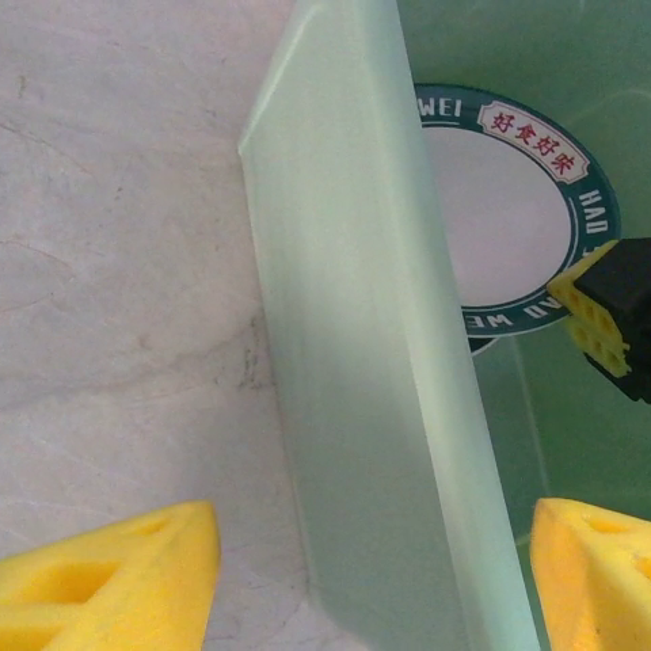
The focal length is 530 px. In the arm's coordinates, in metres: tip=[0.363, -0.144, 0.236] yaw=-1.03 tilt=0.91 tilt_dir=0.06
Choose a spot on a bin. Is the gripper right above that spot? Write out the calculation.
Bin: at (415, 494)
Going straight down, the gripper lands at: (154, 514)
Error right in the picture: about 0.047 m
Error up in the picture: about 0.007 m
Picture right, in the arm's axes = (cos(yaw), sin(yaw)) = (cos(-1.03), sin(-1.03)) = (0.515, -0.857)
Picture up, in the arm's axes = (-sin(yaw), cos(yaw)) = (0.857, 0.515)
Move = error right * picture right + error up * picture up = 0.047 * (0.515, -0.857) + 0.007 * (0.857, 0.515) = (0.030, -0.037) m
New position = tip + move = (0.363, -0.144) + (0.030, -0.037) = (0.393, -0.181) m
Distance to move = sqrt(0.030^2 + (-0.037)^2) = 0.048 m
Lined up (within 0.02 m)? 0.048 >= 0.02, so no
